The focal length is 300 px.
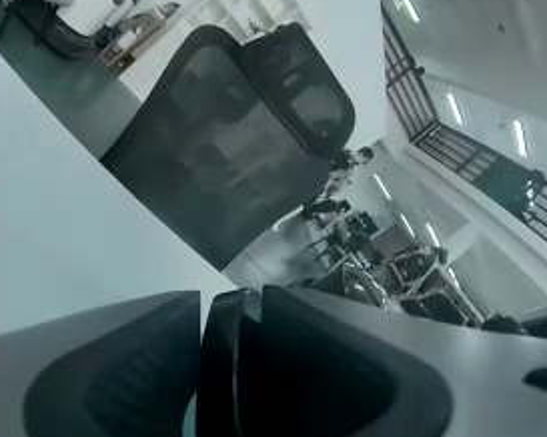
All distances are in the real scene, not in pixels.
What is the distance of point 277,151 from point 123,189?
41.3 cm

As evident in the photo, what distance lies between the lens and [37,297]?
219 mm

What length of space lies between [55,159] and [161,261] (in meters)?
0.19

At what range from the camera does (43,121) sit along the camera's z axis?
308mm

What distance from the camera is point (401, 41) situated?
4902 millimetres

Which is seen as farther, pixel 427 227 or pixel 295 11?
pixel 427 227

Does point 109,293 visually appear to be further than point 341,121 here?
No

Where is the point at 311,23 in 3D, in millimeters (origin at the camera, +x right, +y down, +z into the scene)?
(493, -2146, 2941)

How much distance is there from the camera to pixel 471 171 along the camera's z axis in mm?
4946

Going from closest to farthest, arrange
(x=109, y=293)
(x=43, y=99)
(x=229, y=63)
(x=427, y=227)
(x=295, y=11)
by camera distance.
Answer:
(x=109, y=293), (x=229, y=63), (x=43, y=99), (x=295, y=11), (x=427, y=227)

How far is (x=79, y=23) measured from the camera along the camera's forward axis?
5.022ft

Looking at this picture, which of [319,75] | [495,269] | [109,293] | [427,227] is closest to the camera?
[109,293]

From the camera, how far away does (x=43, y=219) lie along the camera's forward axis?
25.9cm

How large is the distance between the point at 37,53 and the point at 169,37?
1.33 meters

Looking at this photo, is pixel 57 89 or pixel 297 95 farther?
pixel 57 89

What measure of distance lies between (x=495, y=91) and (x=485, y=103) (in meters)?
0.36

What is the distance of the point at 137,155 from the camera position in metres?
0.59

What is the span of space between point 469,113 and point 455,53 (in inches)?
60.81

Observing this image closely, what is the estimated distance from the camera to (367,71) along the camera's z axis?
11.415ft

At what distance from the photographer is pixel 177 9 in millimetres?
2549

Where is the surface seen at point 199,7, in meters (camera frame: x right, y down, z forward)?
(-0.714, -2.114, 2.498)

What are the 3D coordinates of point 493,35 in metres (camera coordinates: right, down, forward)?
(4.864, -3.501, 5.054)

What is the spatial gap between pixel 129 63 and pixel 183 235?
2.55m
